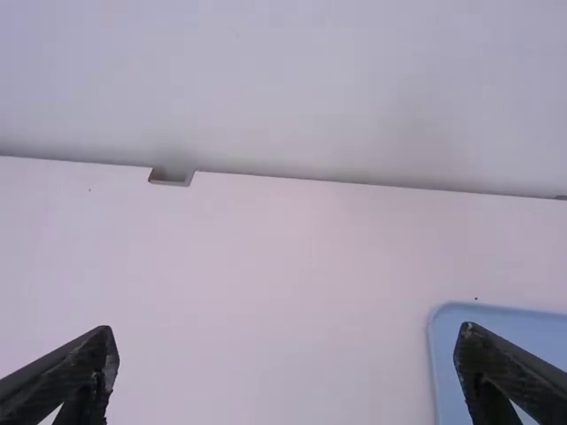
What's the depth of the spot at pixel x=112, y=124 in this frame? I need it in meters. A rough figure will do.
0.50
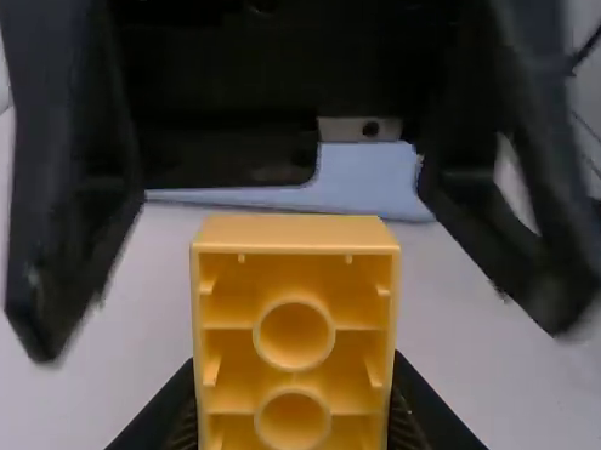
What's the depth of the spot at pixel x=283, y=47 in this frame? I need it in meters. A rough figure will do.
0.12
